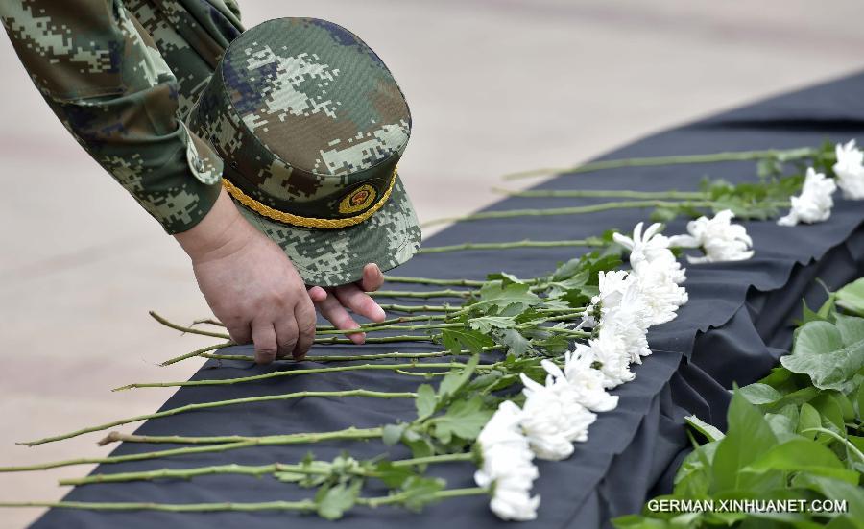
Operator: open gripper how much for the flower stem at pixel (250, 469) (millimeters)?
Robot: 7mm.
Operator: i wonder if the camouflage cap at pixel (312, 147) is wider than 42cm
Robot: No.
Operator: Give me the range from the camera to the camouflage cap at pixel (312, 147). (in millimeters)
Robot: 1514mm.
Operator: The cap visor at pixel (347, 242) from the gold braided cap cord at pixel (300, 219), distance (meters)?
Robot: 0.060m.
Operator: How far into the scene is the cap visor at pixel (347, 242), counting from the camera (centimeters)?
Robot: 158.1cm.
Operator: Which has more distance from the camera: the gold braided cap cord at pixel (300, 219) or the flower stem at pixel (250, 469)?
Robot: The gold braided cap cord.
